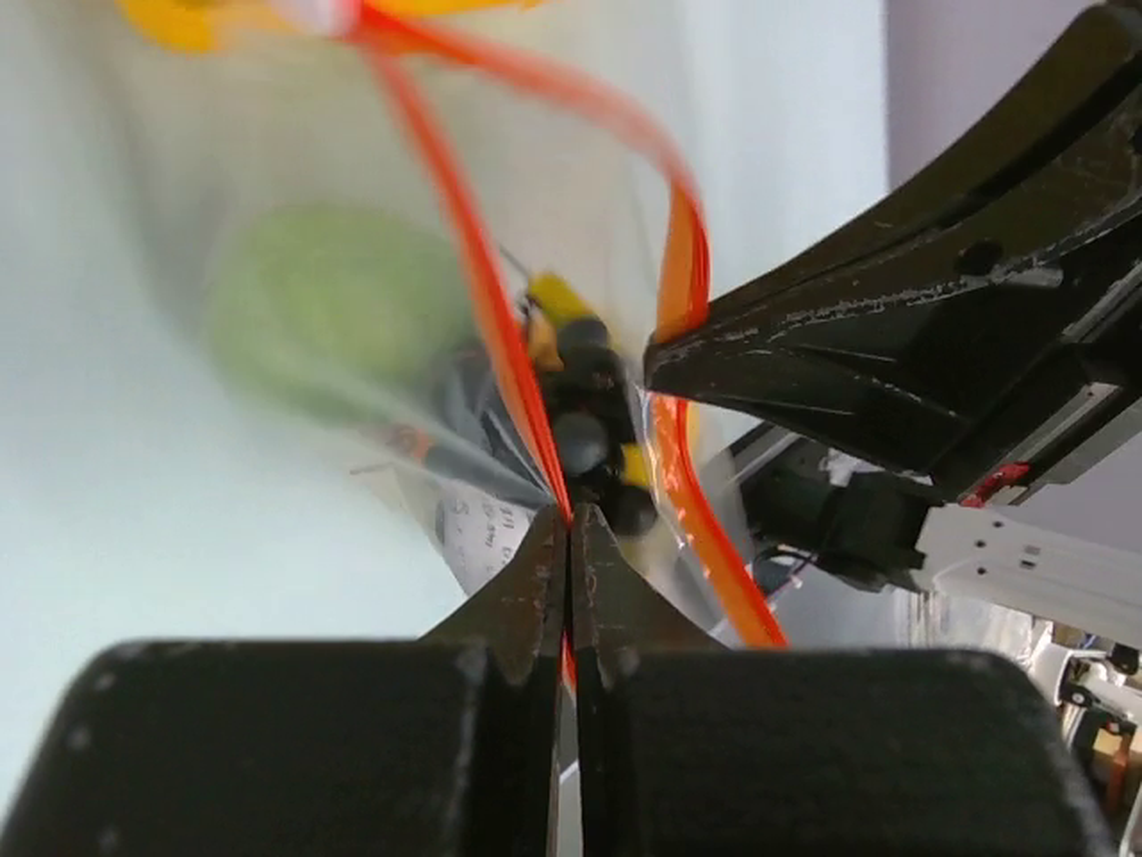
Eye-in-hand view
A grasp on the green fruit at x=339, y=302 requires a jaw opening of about 0.113 m.
